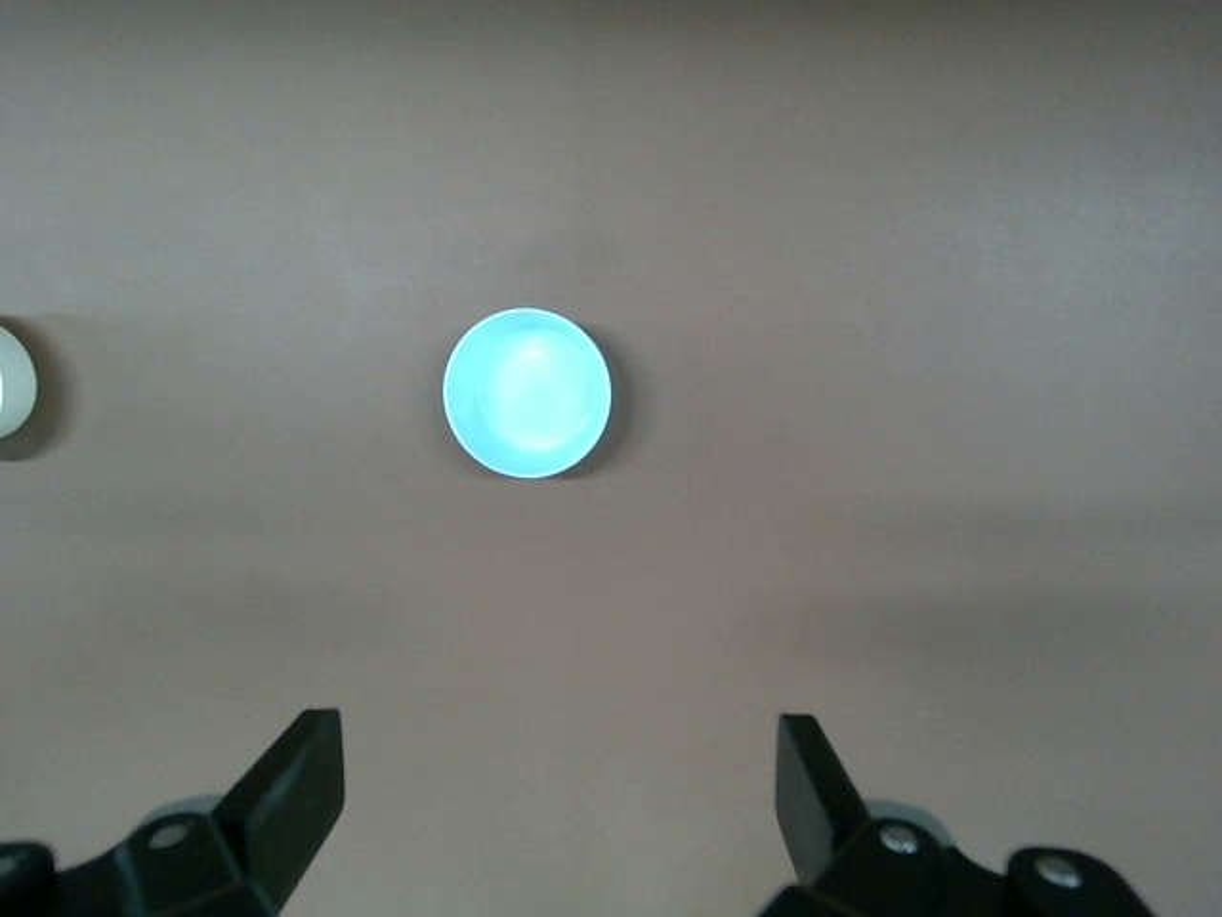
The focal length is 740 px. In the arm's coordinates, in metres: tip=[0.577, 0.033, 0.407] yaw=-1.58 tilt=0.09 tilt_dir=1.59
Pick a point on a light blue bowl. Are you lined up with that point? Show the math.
Light blue bowl: at (527, 381)
Spot straight below the gripper: (646, 476)
Gap right in the image ≈ -0.088 m
Gap up in the image ≈ 0.074 m
Image right, in the arm's axes = (cos(yaw), sin(yaw)) = (cos(-1.58), sin(-1.58)) = (-0.009, -1.000)
Image up, in the arm's axes = (-sin(yaw), cos(yaw)) = (1.000, -0.009)
Move = gap right × image right + gap up × image up = -0.088 × (-0.009, -1.000) + 0.074 × (1.000, -0.009) = (0.075, 0.087) m
Goal = tip + move = (0.577, 0.033) + (0.075, 0.087) = (0.652, 0.120) m
Distance to move = √(0.075² + 0.087²) = 0.115 m
Lined up (within 0.02 m)? 0.115 ≥ 0.02, so no
